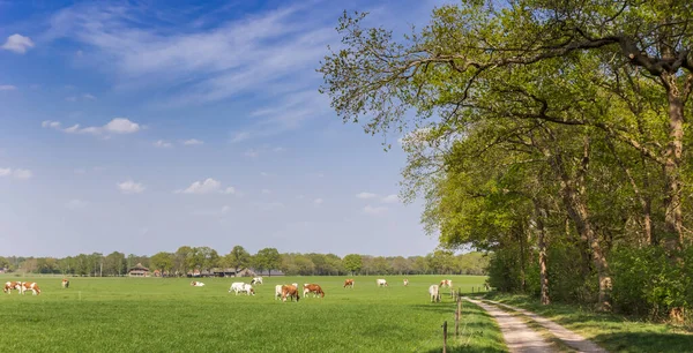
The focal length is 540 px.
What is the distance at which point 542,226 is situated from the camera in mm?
47281

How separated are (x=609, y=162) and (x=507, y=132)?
7658 mm

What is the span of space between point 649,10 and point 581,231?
1731 centimetres

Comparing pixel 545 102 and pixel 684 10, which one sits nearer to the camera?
pixel 684 10

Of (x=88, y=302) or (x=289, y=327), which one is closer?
(x=289, y=327)

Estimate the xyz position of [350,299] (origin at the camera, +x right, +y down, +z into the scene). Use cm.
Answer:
(51, 1554, 6812)

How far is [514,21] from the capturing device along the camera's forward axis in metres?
20.8

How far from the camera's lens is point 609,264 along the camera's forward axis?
37125 mm

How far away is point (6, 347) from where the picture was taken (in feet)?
71.7

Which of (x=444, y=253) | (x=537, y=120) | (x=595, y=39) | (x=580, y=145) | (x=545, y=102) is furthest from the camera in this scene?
(x=444, y=253)

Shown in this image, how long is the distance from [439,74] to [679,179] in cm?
1271

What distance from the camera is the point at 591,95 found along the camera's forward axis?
2488 cm

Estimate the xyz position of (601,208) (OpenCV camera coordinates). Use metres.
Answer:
(16.32, 2.04, 34.56)

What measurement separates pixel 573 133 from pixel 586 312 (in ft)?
36.9

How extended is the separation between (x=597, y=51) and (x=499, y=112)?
4.70 m

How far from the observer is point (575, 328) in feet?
87.7

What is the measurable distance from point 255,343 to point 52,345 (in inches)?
331

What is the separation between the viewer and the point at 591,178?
1366 inches

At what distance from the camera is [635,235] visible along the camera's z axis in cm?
4034

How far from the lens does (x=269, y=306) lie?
5175 cm

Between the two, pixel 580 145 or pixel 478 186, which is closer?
pixel 580 145

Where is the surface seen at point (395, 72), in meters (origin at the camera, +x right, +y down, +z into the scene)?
(1.69, -3.60, 18.56)

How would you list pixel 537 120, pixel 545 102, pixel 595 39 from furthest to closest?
pixel 537 120
pixel 545 102
pixel 595 39
